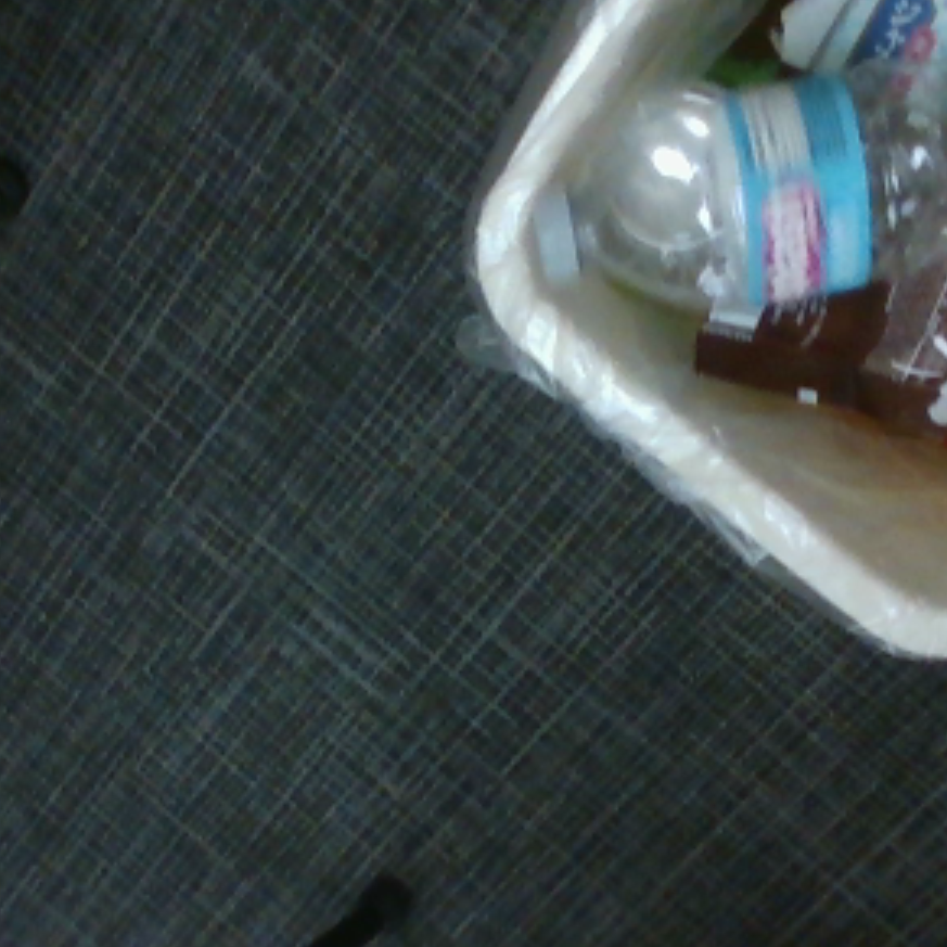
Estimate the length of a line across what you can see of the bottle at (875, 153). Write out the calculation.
Physical size: about 6.5 cm
Edge pixels: (866, 69), (889, 279)
Size in pixels = sqrt((889 - 866)^2 + (279 - 69)^2) = 211 px
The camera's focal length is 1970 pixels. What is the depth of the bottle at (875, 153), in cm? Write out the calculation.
Distance = focal length * physical size / size in pixels = 1970 * 6.5 / 211 = 60.7 cm
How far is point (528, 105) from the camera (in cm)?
59.9
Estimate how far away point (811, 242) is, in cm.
60.3
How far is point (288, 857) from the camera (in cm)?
116.4
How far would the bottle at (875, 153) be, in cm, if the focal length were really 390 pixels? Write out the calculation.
Distance = focal length * physical size / size in pixels = 390 * 6.5 / 211 = 12.0 cm
